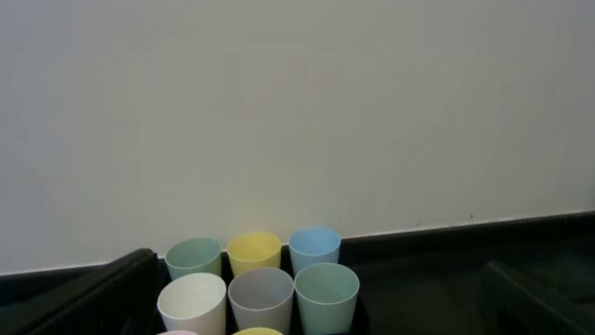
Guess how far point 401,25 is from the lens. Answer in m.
Around 0.451m.

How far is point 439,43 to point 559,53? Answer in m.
Around 0.197m.

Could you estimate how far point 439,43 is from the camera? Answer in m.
Around 0.467m.

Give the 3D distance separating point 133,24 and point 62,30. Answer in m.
Around 0.083m.

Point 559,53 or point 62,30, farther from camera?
Point 559,53.

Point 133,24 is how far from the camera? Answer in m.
Around 0.409m.

